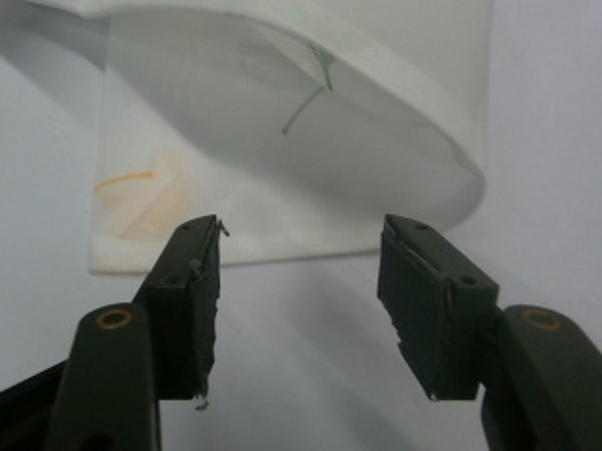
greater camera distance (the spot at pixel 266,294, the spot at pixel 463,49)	The spot at pixel 463,49
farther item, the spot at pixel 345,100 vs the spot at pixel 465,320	The spot at pixel 345,100
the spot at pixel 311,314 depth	0.130 m
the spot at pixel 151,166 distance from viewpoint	0.153 m
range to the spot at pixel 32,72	0.174 m
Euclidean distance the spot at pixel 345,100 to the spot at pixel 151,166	0.080 m
